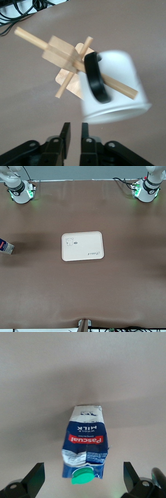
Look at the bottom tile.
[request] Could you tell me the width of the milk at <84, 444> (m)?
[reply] 0.063 m
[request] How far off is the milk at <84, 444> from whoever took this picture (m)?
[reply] 0.189 m
